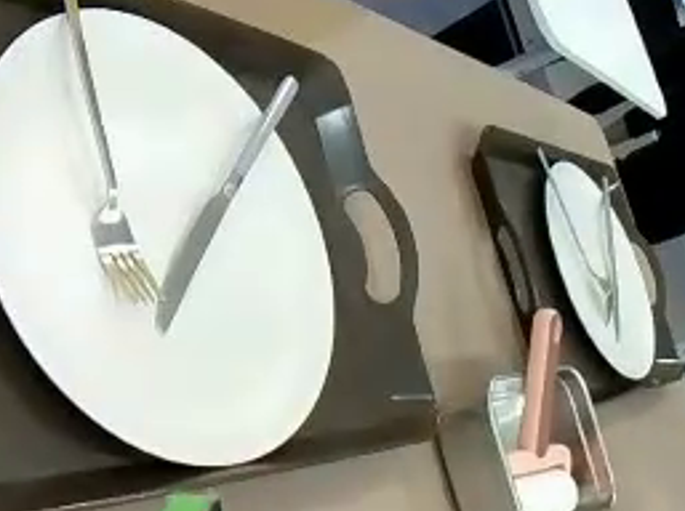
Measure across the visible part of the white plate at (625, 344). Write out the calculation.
Physical size ≈ 25.6 cm
Edge pixels: (557, 162), (642, 375)
Apparent size = sqrt((642 - 557)^2 + (375 - 162)^2) = 229 px
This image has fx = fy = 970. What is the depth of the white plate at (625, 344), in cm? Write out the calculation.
Distance = focal length * physical size / apparent size = 970 * 25.6 / 229 = 108.4 cm
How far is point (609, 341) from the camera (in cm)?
101.7
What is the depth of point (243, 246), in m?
0.549
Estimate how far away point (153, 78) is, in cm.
52.1
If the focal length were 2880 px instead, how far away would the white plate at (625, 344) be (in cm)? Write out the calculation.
Distance = focal length * physical size / apparent size = 2880 * 25.6 / 229 = 322.0 cm
